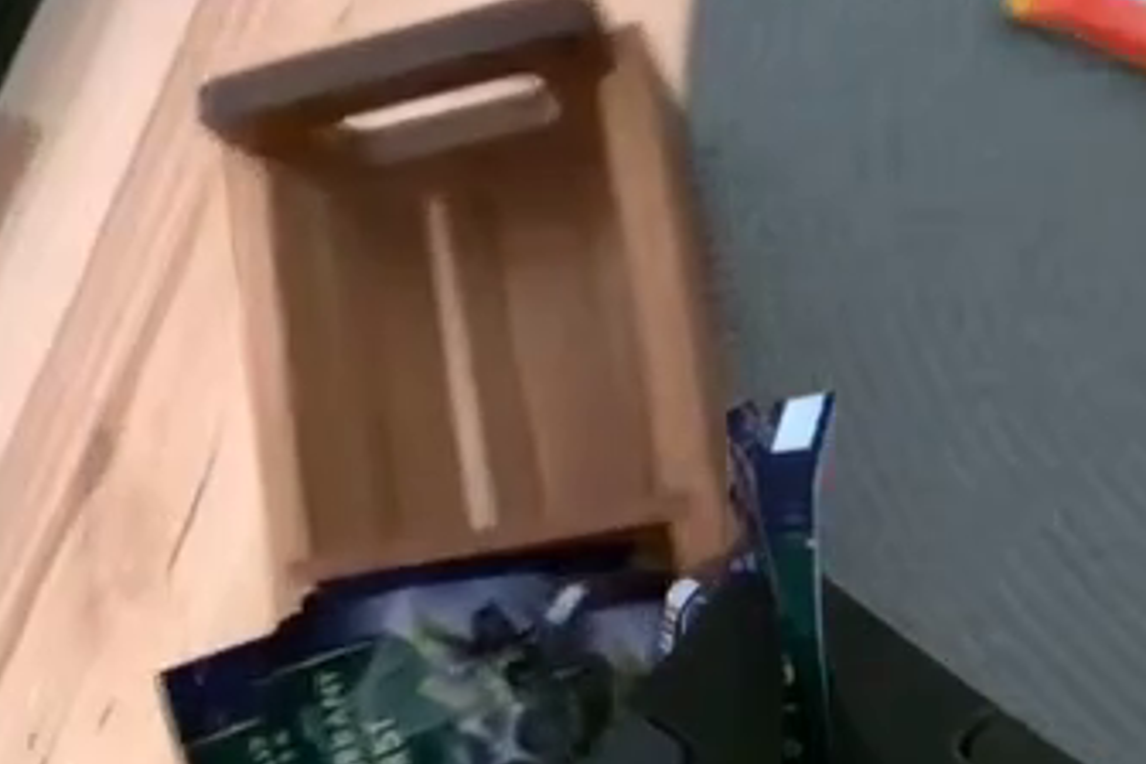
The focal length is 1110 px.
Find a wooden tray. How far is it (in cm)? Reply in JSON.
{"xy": [455, 172], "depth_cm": 22.0}
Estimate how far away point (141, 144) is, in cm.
25.8
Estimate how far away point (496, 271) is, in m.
0.234
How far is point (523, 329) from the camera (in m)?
0.233
